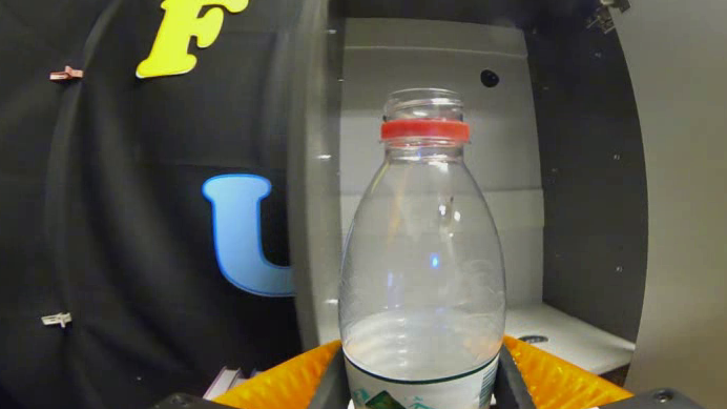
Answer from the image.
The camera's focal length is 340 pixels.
Estimate the distance from the camera to the white shelf floor @ (579, 334).
A. 36.5 cm
B. 22.9 cm
C. 14.4 cm
Answer: A
When you look at this photo, can you tell me which of the two, the open cabinet @ (513, 163) or the spot at (286, 345), is positioned farther away from the camera that took it?
A. the open cabinet @ (513, 163)
B. the spot at (286, 345)
Answer: B
Is the spot at (236, 366) nearer the camera than the spot at (485, 95) is?
A. Yes
B. No
Answer: B
Based on this photo, what's the distance between the open cabinet @ (513, 163) and the white shelf floor @ (579, 334)?
A. 34.9 cm
B. 143.7 cm
C. 17.2 cm
D. 70.8 cm
Answer: A
When you look at this photo, can you tell me which of the two, the spot at (165, 363) or the spot at (535, 186), is positioned farther away from the camera that took it?
A. the spot at (535, 186)
B. the spot at (165, 363)
Answer: B
In three-dimensional space, how far apart are the spot at (236, 366) and the spot at (613, 114)?
A. 282.4 cm
B. 93.3 cm
C. 162.3 cm
D. 53.6 cm
Answer: B
